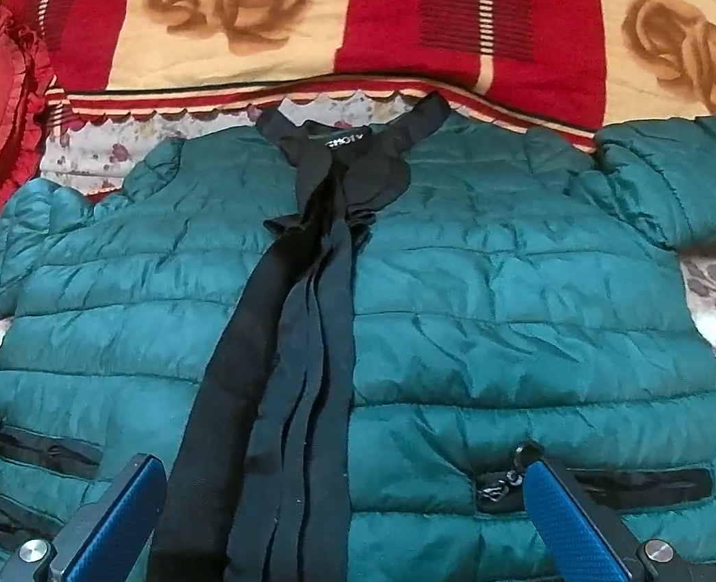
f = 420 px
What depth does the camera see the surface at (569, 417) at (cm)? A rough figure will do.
Approximately 15 cm.
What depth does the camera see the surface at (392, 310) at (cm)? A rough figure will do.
Approximately 20 cm.
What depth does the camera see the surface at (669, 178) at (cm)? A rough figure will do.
Approximately 23 cm.
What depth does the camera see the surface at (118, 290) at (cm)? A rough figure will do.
Approximately 23 cm.
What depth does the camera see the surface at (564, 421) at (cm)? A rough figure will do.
Approximately 15 cm.
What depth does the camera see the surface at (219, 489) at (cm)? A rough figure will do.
Approximately 14 cm.
